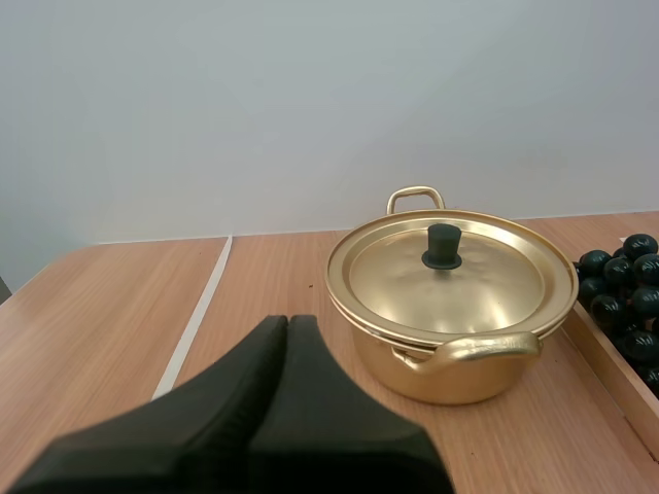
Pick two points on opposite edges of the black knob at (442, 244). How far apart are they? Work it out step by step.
Actual size ~ 3.2 cm
Opposite edges: (442, 223), (442, 269)
Apparent size = 269 - 223 = 46 px
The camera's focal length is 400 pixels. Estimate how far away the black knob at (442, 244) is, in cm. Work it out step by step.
Depth = focal length * actual size / apparent size = 400 * 3.2 / 46 = 27.8 cm
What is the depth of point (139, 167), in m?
0.47
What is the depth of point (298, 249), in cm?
47.4
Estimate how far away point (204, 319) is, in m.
0.37
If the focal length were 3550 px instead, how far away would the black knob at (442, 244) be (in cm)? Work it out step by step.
Depth = focal length * actual size / apparent size = 3550 * 3.2 / 46 = 247.0 cm
